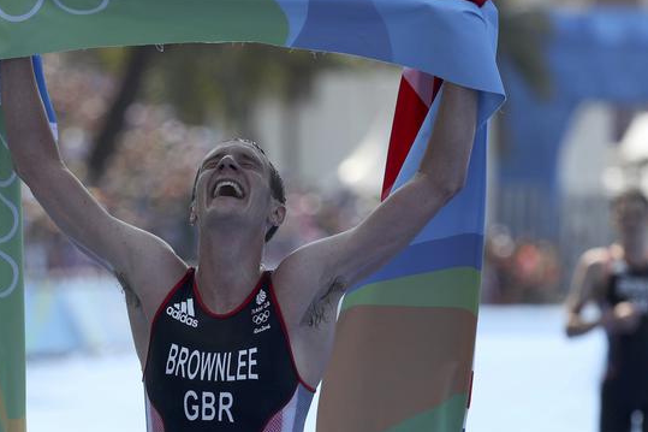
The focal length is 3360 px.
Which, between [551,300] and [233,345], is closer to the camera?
[233,345]

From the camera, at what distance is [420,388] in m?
10.8

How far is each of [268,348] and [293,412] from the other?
0.21 m

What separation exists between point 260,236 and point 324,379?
1605mm

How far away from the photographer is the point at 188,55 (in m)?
64.2

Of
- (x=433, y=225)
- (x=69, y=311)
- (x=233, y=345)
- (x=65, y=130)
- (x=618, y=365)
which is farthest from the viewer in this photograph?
(x=65, y=130)

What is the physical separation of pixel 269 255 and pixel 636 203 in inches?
1443

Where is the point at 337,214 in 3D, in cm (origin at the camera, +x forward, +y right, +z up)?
(6132, 24, 2)

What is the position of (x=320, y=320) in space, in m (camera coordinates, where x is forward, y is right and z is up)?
(9.59, -0.01, -0.30)

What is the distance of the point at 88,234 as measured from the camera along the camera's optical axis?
9.71 meters

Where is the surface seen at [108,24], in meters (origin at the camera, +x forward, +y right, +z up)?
(10.14, -0.65, 0.58)

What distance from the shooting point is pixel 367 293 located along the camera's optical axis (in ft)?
37.2

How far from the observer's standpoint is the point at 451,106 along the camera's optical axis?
9.86 m

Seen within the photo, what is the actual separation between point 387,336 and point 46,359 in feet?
92.5

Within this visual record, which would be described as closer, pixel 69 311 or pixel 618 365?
pixel 618 365

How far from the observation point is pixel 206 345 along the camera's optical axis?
9.38 meters

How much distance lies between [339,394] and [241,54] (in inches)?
2103

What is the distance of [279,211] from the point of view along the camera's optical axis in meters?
9.98

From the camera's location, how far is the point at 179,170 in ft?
200

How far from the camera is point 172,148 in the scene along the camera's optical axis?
6560 centimetres

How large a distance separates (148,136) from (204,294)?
5638 centimetres

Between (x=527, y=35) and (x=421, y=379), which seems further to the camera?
(x=527, y=35)

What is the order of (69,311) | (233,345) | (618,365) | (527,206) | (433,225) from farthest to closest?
1. (527,206)
2. (69,311)
3. (618,365)
4. (433,225)
5. (233,345)
